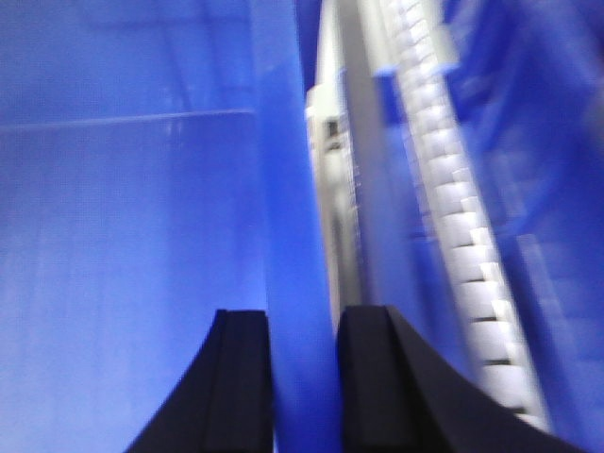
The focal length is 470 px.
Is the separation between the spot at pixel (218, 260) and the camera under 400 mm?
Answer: yes
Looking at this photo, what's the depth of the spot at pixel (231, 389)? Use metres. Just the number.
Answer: 0.082
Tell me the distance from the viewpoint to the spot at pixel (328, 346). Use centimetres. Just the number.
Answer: 10.4
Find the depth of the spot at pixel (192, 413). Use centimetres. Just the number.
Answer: 7.5
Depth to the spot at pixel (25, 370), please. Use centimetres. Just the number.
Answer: 27.4
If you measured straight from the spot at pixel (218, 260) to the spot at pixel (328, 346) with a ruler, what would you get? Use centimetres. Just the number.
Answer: 19.5
